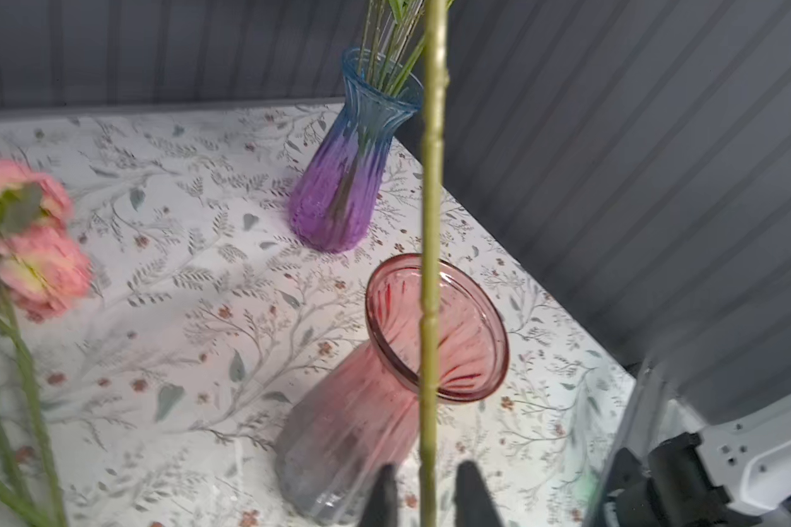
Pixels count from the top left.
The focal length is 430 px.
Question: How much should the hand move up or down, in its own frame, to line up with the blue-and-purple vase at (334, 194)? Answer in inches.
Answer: Move the gripper 3.5 in down.

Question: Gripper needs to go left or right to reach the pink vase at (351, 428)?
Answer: It's left for the pink vase at (351, 428).

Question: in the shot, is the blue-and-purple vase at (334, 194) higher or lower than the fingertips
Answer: The blue-and-purple vase at (334, 194) is higher in the shot.

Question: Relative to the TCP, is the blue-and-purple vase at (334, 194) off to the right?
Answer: No.

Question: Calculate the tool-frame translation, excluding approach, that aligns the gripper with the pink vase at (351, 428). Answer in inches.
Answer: It's 1.9 in left and 5.6 in down.

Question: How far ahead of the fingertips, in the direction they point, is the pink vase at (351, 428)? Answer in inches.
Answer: Around 5.6 in to go.

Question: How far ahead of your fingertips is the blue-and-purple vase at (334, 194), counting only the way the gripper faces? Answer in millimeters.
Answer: Roughly 416 mm ahead of the tips.

